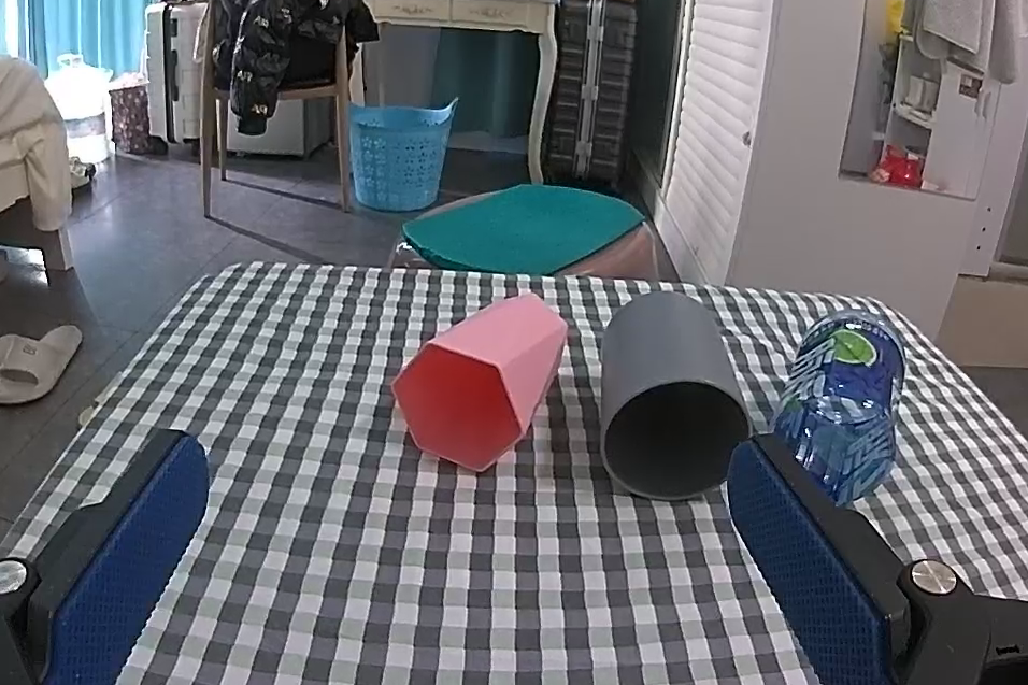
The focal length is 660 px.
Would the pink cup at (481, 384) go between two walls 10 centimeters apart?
Yes.
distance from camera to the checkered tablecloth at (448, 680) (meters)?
Close to 0.205 meters.
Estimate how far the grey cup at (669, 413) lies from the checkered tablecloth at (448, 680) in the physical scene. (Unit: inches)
Roughly 7.7 inches in a straight line.
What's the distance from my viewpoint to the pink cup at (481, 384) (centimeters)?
Depth: 30.2 centimeters.
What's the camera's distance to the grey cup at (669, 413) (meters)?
Around 0.345 meters.
